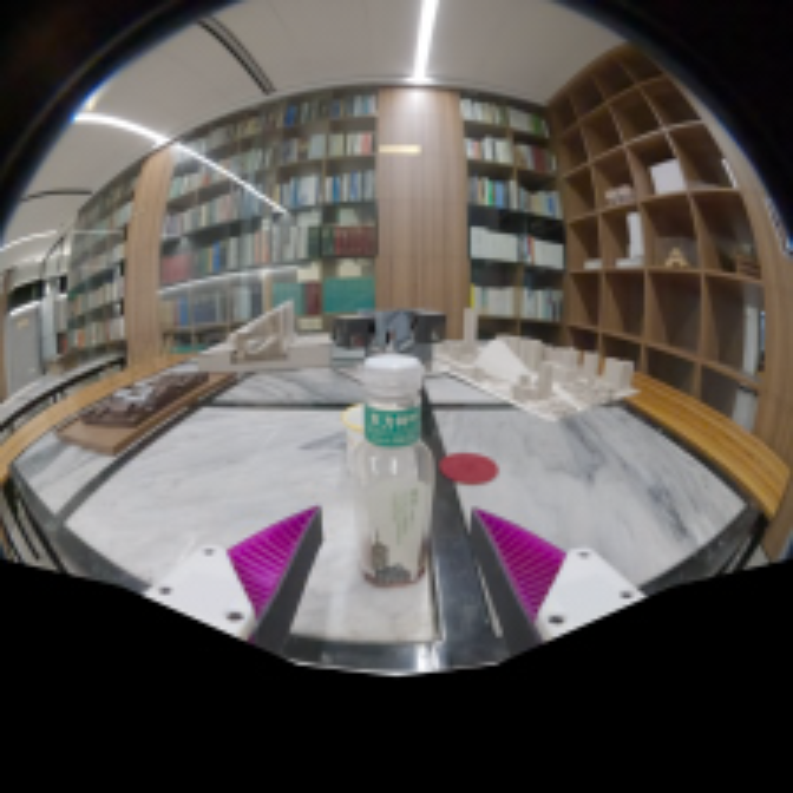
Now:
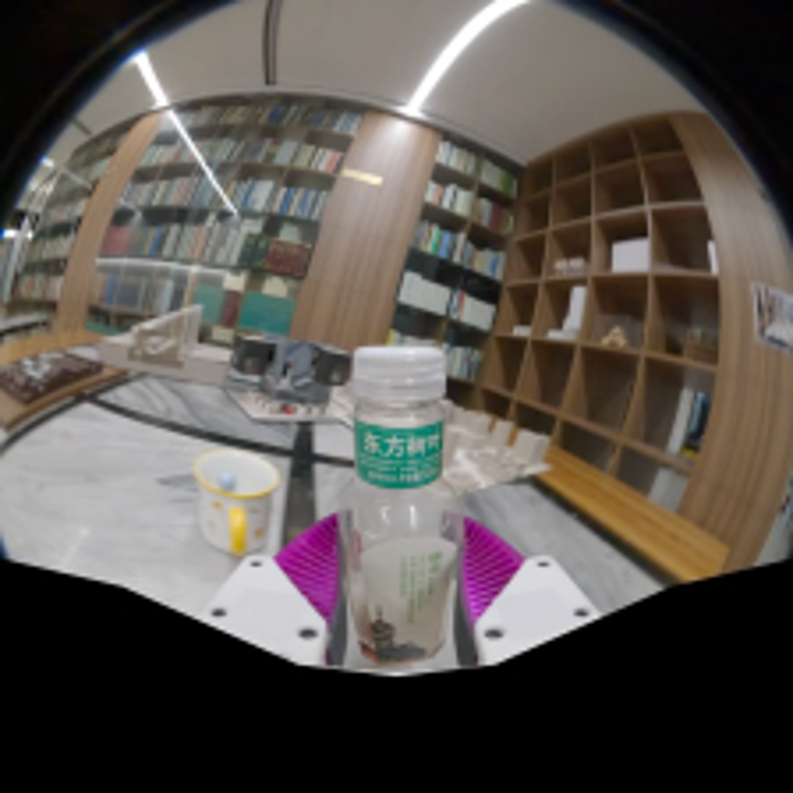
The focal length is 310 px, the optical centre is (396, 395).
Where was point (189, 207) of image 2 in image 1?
[240, 219]
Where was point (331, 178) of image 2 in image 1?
[371, 158]
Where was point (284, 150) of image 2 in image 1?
[315, 144]
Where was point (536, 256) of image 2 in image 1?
[587, 189]
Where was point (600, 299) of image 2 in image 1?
[654, 222]
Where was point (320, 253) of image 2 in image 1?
[384, 228]
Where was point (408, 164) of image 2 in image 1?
[439, 128]
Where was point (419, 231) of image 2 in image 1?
[472, 187]
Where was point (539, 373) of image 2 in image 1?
[618, 303]
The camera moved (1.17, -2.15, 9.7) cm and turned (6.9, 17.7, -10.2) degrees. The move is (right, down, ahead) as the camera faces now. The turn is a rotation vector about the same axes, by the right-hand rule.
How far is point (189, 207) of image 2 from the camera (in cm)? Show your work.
In image 1: (240, 219)
Lens distortion: too large to triangulate
Depth by eye ≈ 178.9 cm
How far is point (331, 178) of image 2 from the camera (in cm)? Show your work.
In image 1: (371, 158)
Lens distortion: too large to triangulate
Depth by eye ≈ 209.4 cm
